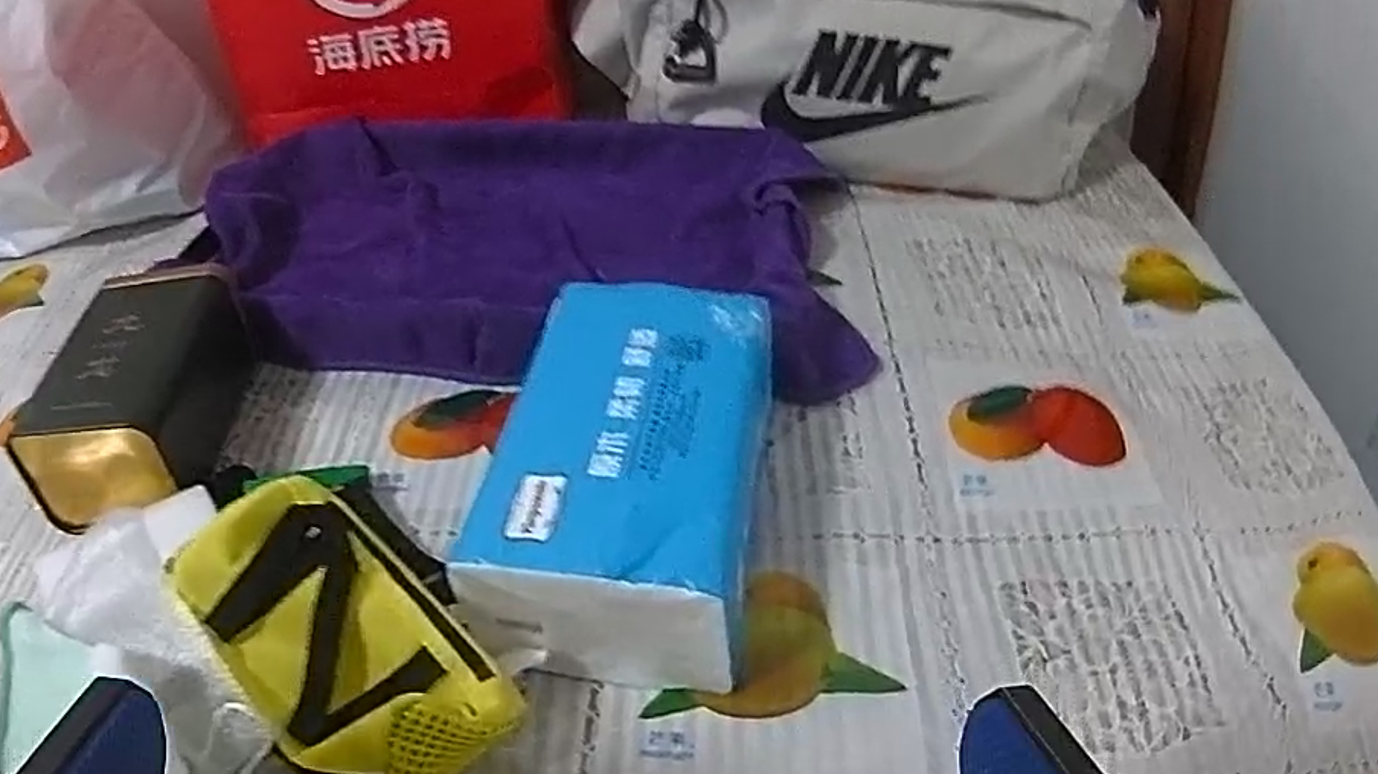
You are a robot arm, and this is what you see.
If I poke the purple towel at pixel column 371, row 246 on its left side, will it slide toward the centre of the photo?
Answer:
yes
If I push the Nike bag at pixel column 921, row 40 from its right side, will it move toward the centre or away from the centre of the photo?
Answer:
toward the centre
